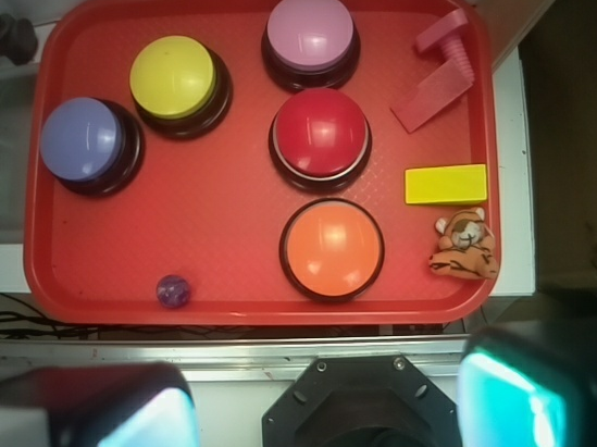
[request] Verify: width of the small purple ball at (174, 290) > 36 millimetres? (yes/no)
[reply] no
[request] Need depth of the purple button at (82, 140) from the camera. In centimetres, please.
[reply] around 27.4 centimetres
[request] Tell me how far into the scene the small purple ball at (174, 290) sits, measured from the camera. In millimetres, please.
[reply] around 281 millimetres
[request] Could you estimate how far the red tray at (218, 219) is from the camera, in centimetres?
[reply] around 30.4 centimetres
